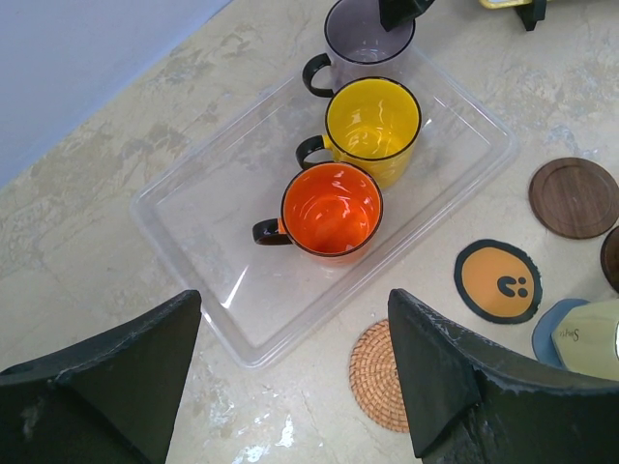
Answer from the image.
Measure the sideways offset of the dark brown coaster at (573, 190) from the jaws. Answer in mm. It comes to 283 mm right.
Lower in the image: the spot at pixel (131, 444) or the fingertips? The spot at pixel (131, 444) is lower in the image.
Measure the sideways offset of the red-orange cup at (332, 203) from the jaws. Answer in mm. It comes to 29 mm right.
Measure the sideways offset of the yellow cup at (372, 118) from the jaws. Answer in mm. It comes to 73 mm right.
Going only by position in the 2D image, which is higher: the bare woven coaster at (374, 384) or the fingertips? The fingertips are higher in the 2D image.
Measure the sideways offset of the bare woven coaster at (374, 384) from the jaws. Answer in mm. It comes to 68 mm right.
